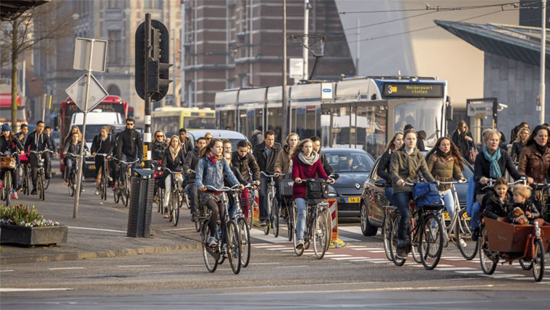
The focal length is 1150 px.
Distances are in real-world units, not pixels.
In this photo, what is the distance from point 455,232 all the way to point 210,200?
134 inches

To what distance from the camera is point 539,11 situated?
208ft

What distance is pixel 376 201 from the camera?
17172mm

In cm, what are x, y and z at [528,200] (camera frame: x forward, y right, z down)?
(1200, 266, 47)

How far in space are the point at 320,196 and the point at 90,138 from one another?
23.3 meters

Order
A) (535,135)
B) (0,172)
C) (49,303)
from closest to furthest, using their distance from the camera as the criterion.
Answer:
(49,303) < (535,135) < (0,172)

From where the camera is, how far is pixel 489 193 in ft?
42.1

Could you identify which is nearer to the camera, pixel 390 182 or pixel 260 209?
pixel 390 182

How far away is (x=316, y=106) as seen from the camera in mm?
33219

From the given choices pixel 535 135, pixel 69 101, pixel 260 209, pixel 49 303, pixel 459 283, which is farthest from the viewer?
pixel 69 101

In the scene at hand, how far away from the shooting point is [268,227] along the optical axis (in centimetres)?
1852

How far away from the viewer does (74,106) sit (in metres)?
46.5

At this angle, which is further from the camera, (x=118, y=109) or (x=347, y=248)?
(x=118, y=109)

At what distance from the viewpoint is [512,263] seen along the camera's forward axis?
12812 millimetres

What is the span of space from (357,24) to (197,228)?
2149 inches

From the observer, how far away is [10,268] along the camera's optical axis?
1320 cm

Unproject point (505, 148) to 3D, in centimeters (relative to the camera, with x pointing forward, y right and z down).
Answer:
(2212, 445, -13)

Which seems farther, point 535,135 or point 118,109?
point 118,109

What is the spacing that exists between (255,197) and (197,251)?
4.28 m

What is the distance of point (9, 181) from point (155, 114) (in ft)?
111

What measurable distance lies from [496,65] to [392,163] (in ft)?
179

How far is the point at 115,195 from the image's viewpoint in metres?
25.1

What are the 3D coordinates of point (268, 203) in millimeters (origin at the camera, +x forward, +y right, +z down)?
(18562, -100, 779)
